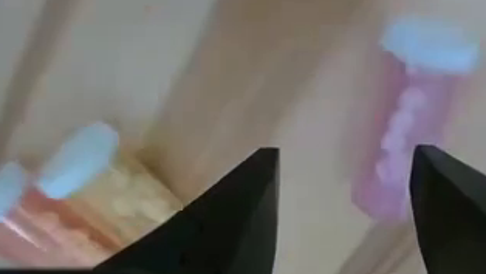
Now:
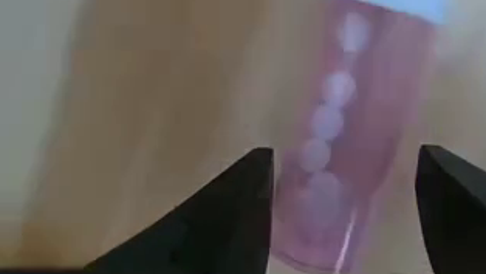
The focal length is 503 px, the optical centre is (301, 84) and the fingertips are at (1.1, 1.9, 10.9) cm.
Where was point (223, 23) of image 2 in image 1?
[321, 29]
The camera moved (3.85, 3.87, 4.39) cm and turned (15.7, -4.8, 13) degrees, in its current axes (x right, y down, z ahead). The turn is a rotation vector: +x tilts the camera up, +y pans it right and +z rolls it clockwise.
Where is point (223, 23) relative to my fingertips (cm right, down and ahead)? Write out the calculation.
In image 1: (321, 29)
Lens distortion: small
Without the rotation = (321, 29) rotated by (-15.7, 4.8, -13) degrees = (366, 159)
Shift in x = 366 - 223 = 143 px
Pixels from centre = 366 - 301 = 65 px
Depth = (focal length · move right - pixels from centre · move ahead) / shift = (503 · 3.85 - 65 · 4.39) / 143 = (1936.55 - 285.35) / 143 = 1651.2 / 143 = 11.5 cm
Right of the camera = (x - centre x) · depth / focal length = (223 - 301) · 11.5 / 503 = -1.8 cm
Down from the camera = (y - centre y) · depth / focal length = (23 - 84) · 11.5 / 503 = -1.4 cm
Offset = (right, down, depth) - fingertips = (-1.8, -1.4, 11.5) - (1.1, 1.9, 10.9) = (-2.9, -3.3, 0.6) cm
Between the fingers? no
